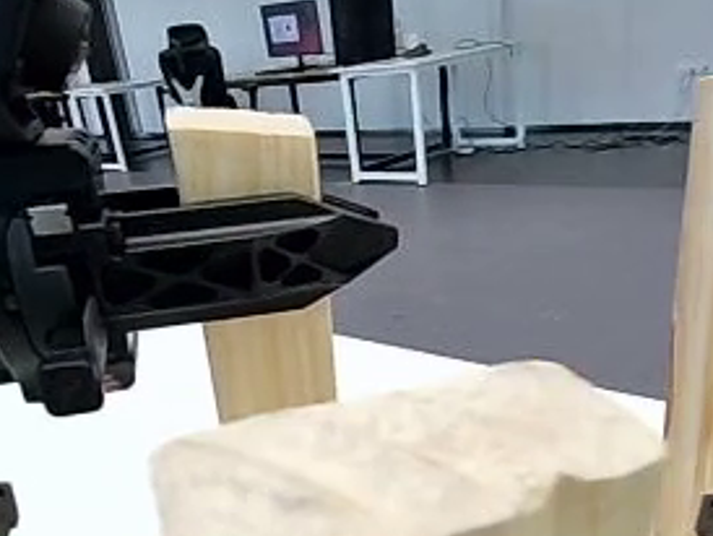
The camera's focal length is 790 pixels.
Report the depth difference of the point at (58, 277) with respect to the point at (605, 513). In centimetres, please. Answer in a sentence.
The point at (58, 277) is 11.2 cm farther back.
Say the depth of the point at (240, 175). In centimetres, please. Tell me briefly.
Somewhere near 23.9 cm.
i need the depth for the point at (615, 487)
In centimetres, please. Tell me briefly.
Roughly 7.5 cm from the viewpoint.
Of the point at (92, 217) and the point at (323, 375), which sits deeper in the scene? Tell me briefly.
the point at (323, 375)
For this image, is the point at (464, 448) less than 18 cm away from the camera? (yes/no)
Yes
